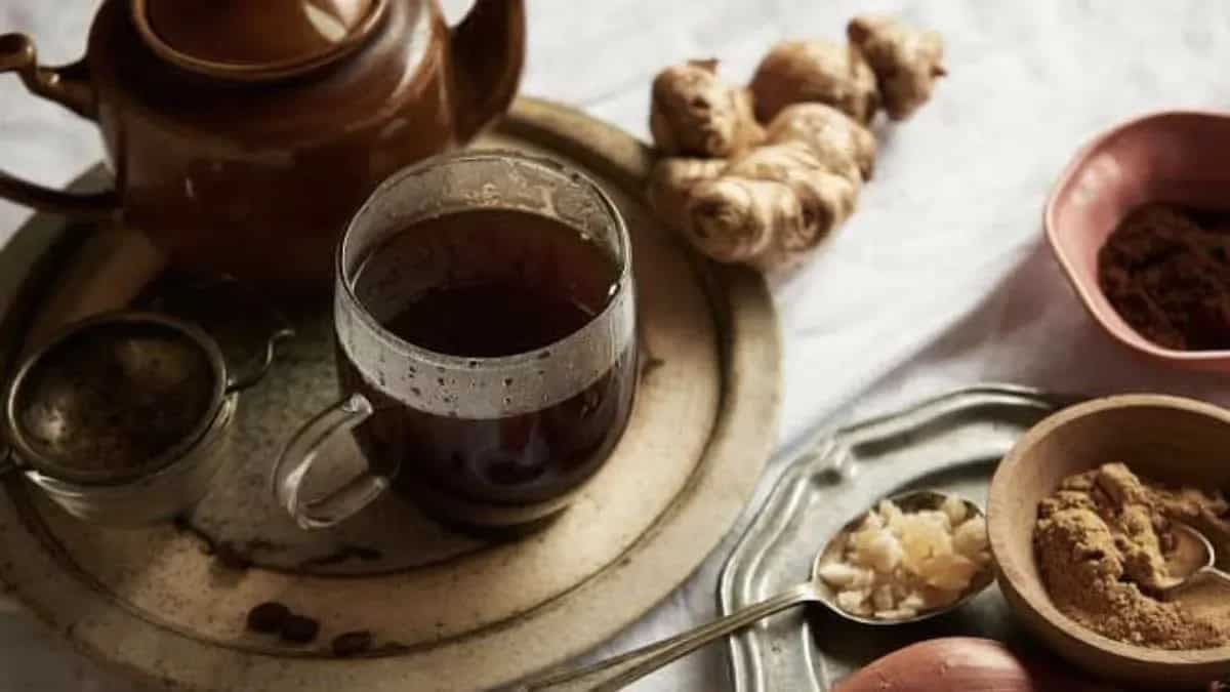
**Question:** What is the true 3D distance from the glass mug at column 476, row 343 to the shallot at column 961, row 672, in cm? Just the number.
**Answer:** 14.9

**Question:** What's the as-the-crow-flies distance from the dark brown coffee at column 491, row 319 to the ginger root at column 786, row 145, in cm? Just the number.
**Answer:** 13.8

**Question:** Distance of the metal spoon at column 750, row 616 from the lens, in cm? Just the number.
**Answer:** 67.3

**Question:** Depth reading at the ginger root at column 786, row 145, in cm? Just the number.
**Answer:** 77.3

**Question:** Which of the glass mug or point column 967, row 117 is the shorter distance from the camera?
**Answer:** glass mug

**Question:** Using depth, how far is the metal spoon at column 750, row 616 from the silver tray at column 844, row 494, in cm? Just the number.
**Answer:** 5.4

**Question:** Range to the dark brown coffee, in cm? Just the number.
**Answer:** 67.7

